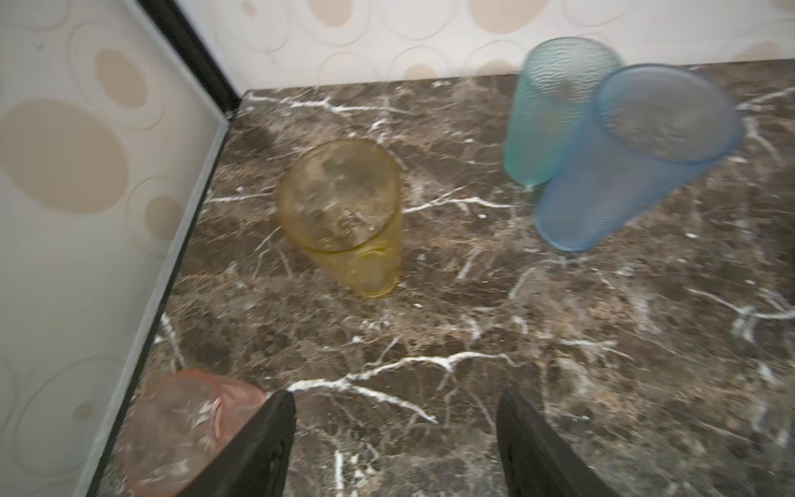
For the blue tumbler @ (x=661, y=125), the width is 7.9 cm.
